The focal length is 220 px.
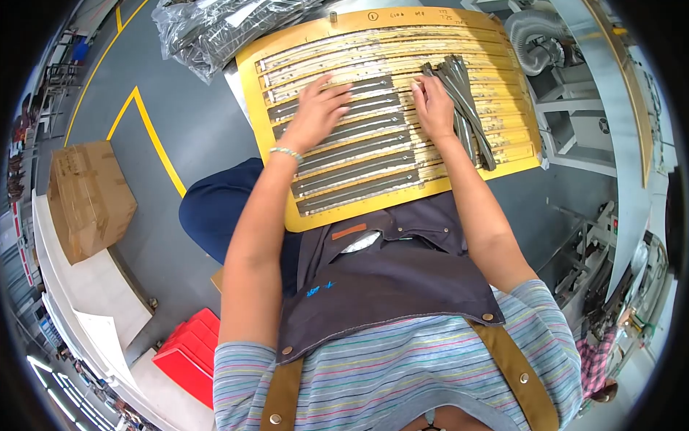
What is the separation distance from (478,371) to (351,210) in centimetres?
37.0

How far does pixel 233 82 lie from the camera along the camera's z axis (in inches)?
15.27

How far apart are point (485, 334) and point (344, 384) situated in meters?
0.145

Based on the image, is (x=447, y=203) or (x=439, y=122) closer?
(x=439, y=122)

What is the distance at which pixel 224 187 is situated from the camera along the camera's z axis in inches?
15.27

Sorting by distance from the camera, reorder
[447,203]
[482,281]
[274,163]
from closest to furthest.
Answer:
[482,281] → [274,163] → [447,203]

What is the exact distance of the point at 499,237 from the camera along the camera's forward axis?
30.6 cm

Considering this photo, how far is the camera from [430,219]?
0.442m

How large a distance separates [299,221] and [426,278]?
297 millimetres

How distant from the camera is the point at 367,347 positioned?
0.190m

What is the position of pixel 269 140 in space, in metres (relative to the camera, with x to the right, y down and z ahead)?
(-0.149, -0.149, 0.410)

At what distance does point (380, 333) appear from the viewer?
0.202 meters

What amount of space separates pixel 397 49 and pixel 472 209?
0.364 m

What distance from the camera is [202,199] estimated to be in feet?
1.196

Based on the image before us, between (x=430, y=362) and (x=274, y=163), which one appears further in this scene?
(x=274, y=163)

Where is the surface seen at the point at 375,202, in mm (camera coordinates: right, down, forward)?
(63, -27, 458)

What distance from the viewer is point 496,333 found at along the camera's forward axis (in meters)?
0.162

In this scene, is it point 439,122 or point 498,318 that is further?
point 439,122

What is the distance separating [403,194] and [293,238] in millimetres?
246

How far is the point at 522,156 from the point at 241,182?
0.681 metres

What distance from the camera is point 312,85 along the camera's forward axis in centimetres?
36.4

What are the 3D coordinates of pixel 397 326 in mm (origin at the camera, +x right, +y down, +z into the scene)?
(55, 115, 207)

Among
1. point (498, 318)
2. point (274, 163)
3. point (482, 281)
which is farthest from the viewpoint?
point (274, 163)
